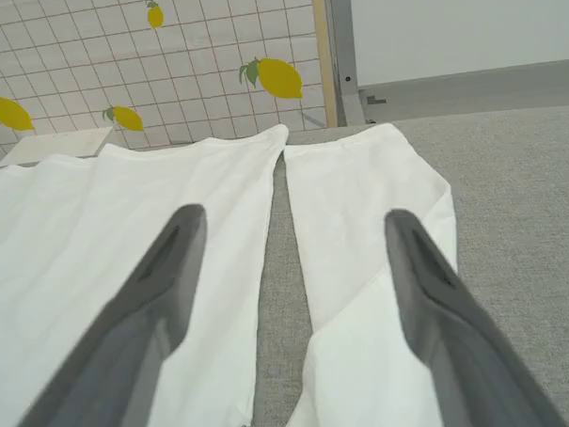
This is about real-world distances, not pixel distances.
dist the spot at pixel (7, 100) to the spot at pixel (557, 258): 105.4 cm
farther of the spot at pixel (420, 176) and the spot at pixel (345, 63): the spot at pixel (345, 63)
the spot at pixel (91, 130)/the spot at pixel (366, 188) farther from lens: the spot at pixel (91, 130)
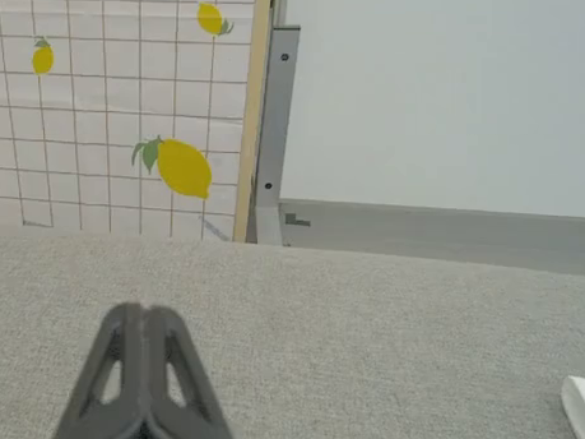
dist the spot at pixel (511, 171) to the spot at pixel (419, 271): 76.3 cm
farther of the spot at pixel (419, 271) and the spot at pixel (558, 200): the spot at pixel (558, 200)
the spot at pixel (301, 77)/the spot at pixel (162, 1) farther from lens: the spot at pixel (301, 77)
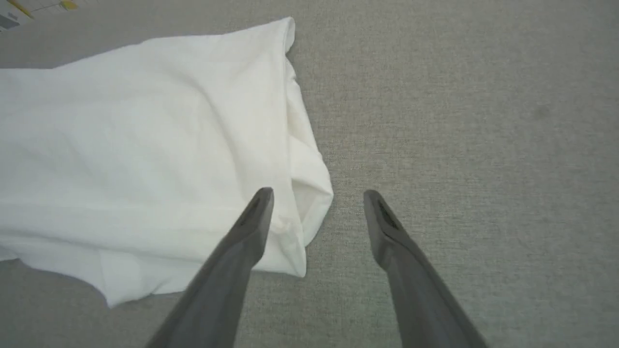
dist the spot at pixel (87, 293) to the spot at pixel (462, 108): 29.4 cm
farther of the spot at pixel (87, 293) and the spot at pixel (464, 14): the spot at pixel (464, 14)
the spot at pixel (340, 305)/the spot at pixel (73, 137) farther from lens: the spot at pixel (73, 137)
